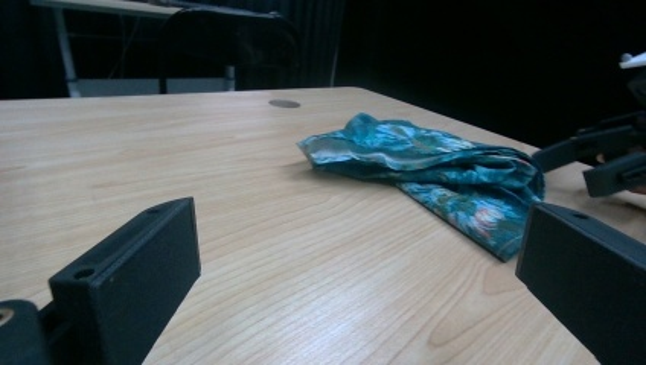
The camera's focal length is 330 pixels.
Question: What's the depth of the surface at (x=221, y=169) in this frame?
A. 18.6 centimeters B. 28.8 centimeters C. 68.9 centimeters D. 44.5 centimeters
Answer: B

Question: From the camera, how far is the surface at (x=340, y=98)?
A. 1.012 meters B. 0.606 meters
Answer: B

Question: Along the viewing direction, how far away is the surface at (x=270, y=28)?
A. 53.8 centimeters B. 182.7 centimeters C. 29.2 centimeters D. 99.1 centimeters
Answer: D

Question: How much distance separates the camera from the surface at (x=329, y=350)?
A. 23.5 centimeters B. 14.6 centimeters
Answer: B

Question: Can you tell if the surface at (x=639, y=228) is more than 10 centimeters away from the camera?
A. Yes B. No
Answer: A

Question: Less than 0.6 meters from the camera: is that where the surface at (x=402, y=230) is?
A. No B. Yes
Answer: B

